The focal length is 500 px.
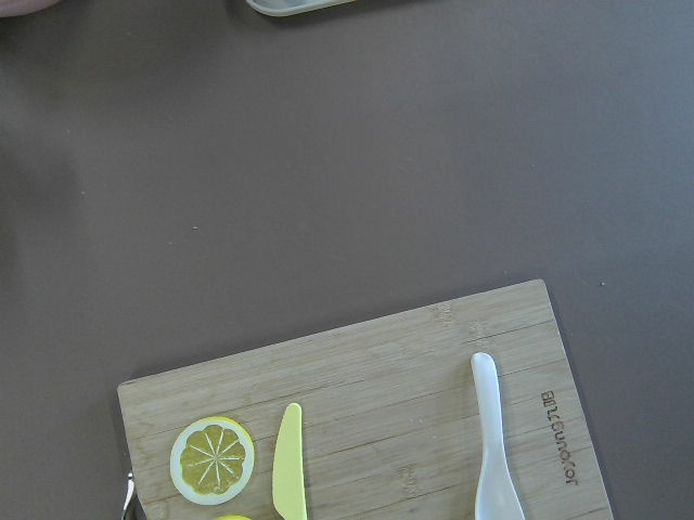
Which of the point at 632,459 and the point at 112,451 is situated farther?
the point at 632,459

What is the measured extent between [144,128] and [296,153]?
123 mm

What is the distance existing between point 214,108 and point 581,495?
0.413 metres

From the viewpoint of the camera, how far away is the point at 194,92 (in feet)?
1.359

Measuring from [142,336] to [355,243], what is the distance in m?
0.177

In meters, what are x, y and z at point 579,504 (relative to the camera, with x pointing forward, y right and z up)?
(0.370, 0.171, -0.178)

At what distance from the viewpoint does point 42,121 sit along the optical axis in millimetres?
401

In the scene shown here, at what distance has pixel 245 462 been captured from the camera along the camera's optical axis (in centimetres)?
35.4

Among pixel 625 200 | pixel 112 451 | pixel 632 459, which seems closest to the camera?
pixel 112 451

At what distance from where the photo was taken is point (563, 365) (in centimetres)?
38.6

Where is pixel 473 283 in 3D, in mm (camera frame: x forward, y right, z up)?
(405, 101, -16)

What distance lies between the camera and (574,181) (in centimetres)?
42.6

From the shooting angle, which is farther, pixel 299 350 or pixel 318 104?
pixel 318 104

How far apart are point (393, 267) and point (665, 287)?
22.7 centimetres

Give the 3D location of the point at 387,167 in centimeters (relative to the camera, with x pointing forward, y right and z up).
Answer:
(41.6, 3.3, 7.9)

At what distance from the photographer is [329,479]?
14.16 inches

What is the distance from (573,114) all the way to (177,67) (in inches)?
13.29

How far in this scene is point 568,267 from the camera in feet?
1.355

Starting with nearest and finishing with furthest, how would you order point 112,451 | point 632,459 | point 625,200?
point 112,451, point 632,459, point 625,200

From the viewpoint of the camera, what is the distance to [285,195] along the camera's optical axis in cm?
40.6

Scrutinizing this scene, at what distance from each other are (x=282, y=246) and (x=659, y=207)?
319 millimetres

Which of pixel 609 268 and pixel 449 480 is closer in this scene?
pixel 449 480

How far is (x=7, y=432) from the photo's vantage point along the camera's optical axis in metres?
0.361
